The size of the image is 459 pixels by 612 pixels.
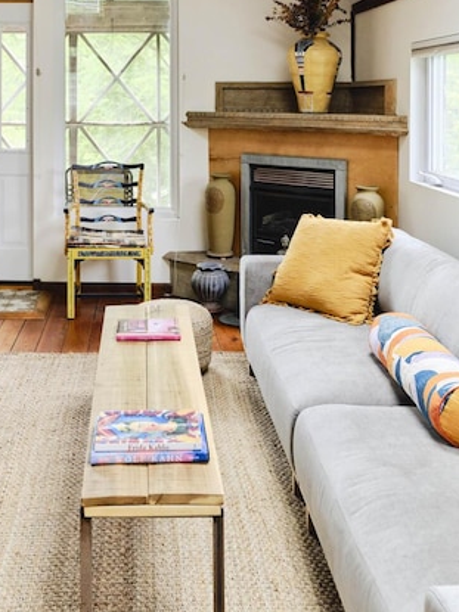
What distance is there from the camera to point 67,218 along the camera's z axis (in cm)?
546

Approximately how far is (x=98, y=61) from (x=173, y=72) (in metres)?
0.51

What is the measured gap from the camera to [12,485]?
3.00m

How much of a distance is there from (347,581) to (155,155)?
432 centimetres

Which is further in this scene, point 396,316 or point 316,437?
point 396,316

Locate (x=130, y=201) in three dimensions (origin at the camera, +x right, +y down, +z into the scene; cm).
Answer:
(-64, -68, 559)

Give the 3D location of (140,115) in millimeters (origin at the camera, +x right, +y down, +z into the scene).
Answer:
(-599, -1289, 5812)

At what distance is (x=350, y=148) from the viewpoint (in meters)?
5.20

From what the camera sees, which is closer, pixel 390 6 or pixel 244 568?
pixel 244 568

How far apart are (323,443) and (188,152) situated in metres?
3.68

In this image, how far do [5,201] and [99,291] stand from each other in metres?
0.90

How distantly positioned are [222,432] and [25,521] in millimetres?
955

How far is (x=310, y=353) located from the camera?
314 centimetres

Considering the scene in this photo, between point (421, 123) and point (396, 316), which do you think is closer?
point (396, 316)

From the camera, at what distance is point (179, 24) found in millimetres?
5640

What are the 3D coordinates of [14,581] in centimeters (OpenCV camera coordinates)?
(-58, 74, 243)

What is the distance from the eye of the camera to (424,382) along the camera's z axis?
2491 millimetres

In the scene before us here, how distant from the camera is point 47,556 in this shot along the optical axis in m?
2.56

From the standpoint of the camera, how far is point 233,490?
3011 mm

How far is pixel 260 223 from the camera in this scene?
570cm

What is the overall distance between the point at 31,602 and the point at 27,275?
12.8ft

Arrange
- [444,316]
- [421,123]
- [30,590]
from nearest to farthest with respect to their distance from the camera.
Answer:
1. [30,590]
2. [444,316]
3. [421,123]

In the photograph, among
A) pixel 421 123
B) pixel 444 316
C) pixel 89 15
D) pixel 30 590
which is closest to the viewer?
pixel 30 590
